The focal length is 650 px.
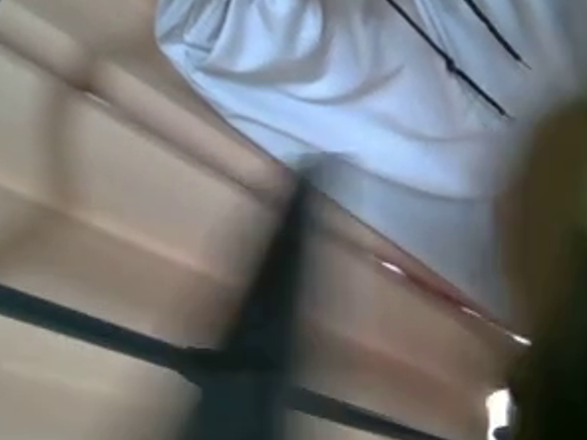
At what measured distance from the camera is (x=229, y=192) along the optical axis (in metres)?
0.727

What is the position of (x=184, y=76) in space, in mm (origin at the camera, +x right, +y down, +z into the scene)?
(-110, -150, 680)

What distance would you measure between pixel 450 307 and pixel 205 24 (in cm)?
59.4

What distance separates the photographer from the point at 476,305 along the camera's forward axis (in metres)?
1.002

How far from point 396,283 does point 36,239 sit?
47.4 cm

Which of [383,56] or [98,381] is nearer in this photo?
[383,56]

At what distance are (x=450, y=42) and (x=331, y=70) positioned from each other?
0.141 m

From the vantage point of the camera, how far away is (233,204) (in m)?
0.742

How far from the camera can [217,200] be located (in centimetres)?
73.3

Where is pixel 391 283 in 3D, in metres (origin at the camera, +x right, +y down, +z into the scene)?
(0.141, 0.089, 0.918)

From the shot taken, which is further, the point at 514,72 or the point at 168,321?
the point at 168,321

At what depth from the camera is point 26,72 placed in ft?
1.921

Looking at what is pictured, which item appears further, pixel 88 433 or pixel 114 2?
pixel 88 433

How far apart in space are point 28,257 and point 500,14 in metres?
0.508

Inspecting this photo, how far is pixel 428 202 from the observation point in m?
0.874

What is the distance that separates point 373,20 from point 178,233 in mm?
339

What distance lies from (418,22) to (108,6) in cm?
29.5

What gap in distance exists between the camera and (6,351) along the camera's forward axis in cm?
73.2

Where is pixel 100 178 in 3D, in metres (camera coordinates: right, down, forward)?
(-0.194, -0.044, 0.686)

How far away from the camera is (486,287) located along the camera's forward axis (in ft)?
3.261

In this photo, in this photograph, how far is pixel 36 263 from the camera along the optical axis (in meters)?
0.682
